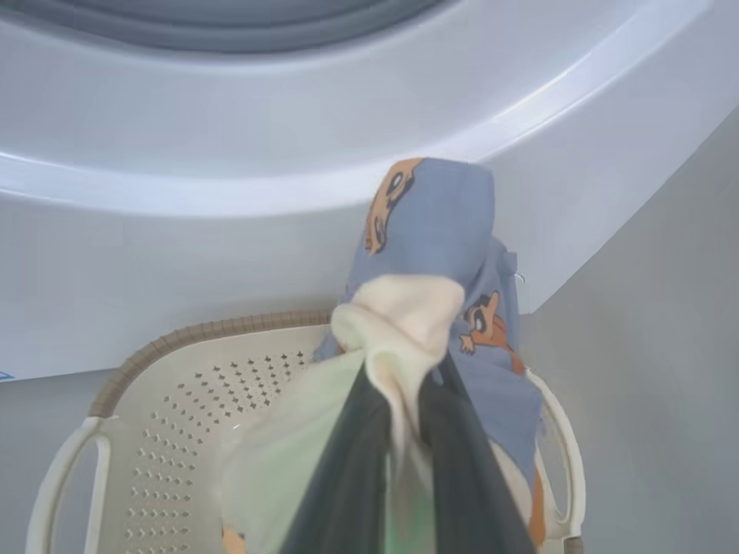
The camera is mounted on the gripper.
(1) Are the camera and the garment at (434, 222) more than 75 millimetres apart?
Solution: yes
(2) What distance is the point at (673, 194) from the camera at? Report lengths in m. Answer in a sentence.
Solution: Along the camera's viewing axis, the point at (673, 194) is 0.62 metres out.
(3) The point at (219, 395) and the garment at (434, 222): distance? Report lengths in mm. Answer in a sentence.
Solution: The vector from the point at (219, 395) to the garment at (434, 222) has a length of 290 millimetres.
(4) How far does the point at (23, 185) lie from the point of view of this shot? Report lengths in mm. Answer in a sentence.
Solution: Measured from the camera, the point at (23, 185) is 191 millimetres away.
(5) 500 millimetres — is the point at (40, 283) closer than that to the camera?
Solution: yes
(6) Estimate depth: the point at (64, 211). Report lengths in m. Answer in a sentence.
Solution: The point at (64, 211) lies at roughly 0.20 metres from the camera.
